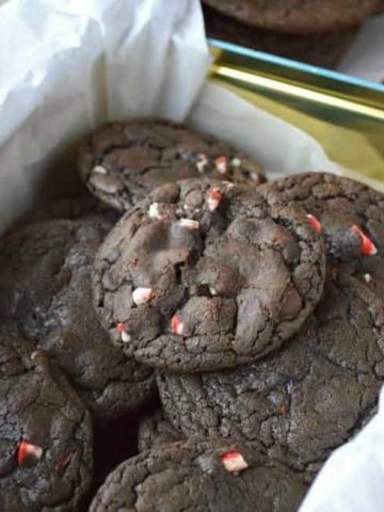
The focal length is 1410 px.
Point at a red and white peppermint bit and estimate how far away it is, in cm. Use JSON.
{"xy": [364, 242], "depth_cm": 43.9}
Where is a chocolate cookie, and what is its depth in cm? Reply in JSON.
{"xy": [207, 276], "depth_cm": 41.2}
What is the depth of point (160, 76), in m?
0.49
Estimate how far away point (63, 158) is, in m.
0.48
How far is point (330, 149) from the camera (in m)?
0.49
